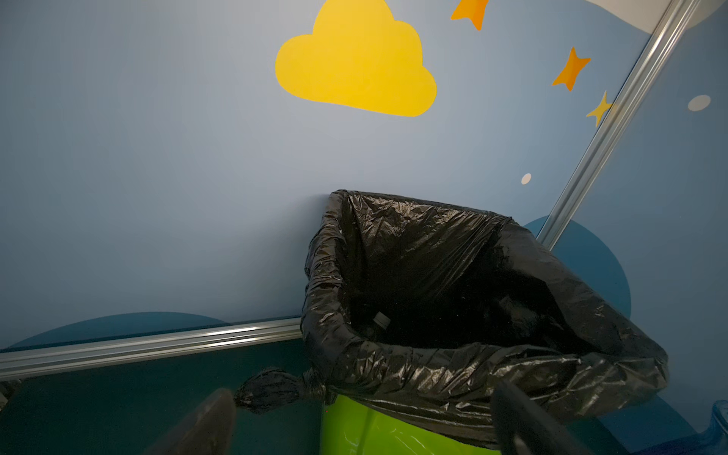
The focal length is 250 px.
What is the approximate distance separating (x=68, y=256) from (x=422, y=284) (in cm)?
56.0

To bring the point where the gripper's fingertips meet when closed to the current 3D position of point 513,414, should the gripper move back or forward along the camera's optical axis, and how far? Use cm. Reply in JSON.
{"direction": "back", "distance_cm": 1.8}

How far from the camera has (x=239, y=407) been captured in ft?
0.736

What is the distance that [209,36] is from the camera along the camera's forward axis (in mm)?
296

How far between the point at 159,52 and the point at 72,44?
0.248 feet

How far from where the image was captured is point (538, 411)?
7.4cm

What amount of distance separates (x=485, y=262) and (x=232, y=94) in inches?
16.81

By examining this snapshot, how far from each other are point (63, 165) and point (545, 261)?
0.607 m

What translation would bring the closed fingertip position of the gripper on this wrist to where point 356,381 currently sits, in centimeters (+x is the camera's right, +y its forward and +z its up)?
(-0.1, 7.2, -3.0)

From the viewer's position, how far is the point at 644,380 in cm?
17.5

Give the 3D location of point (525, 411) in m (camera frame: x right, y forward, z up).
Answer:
(0.048, 0.074, -0.044)

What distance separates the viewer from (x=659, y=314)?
1.716 feet

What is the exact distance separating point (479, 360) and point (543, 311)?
174 mm

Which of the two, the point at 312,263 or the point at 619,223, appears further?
the point at 619,223

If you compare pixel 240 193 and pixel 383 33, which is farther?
pixel 240 193

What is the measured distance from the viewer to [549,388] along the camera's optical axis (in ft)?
0.556

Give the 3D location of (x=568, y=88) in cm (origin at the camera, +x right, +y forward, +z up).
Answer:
(39.5, 48.4, 28.5)

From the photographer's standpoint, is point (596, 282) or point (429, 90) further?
point (596, 282)

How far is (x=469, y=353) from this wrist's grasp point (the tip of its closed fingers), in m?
0.115

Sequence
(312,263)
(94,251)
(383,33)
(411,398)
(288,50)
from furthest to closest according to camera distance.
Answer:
(94,251), (383,33), (288,50), (312,263), (411,398)

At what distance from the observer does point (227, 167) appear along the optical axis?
37.6 cm

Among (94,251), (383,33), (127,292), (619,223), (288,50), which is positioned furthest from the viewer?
(619,223)

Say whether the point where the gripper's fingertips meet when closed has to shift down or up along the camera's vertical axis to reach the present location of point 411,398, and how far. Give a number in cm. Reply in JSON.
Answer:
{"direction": "down", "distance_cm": 4.1}

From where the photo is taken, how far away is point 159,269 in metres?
0.430

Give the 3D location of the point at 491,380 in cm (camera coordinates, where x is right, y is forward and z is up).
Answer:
(8.7, 16.9, -8.1)

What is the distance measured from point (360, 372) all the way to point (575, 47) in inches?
24.33

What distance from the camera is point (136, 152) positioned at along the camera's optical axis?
1.096 ft
